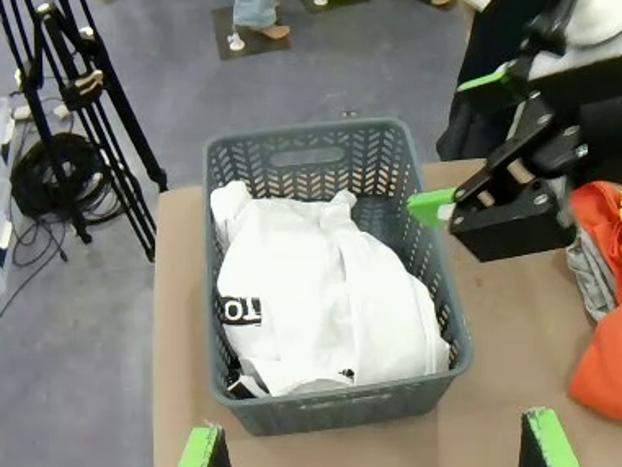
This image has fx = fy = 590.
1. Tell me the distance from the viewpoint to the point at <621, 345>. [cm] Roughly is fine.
~53 cm
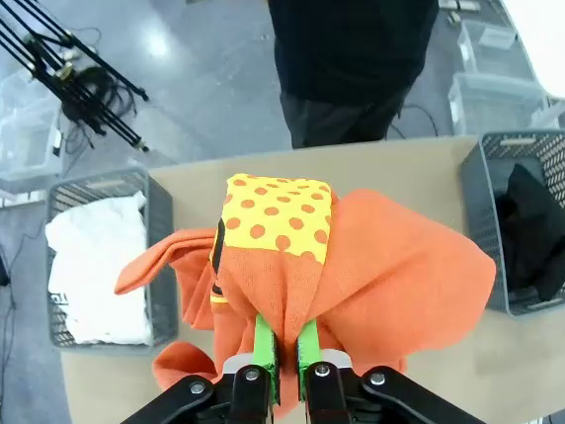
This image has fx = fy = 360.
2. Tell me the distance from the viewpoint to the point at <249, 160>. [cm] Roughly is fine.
~66 cm
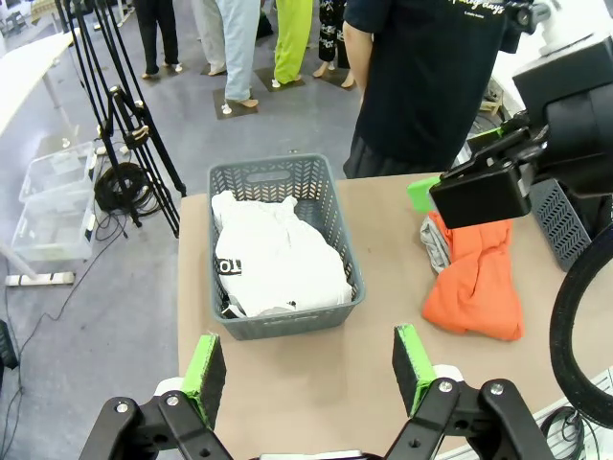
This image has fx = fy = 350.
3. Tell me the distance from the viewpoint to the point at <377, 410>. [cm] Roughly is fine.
~51 cm
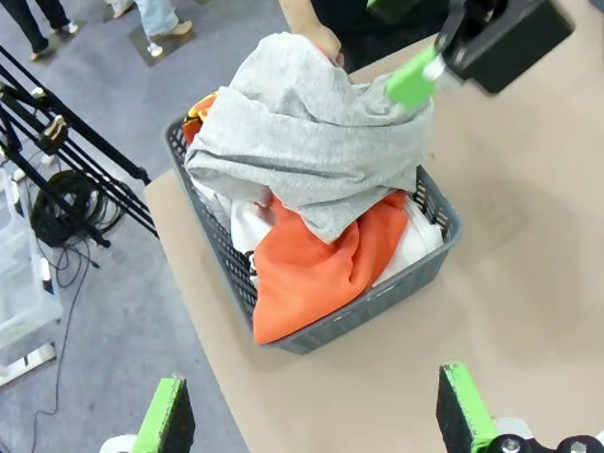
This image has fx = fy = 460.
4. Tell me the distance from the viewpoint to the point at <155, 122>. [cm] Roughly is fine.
~192 cm
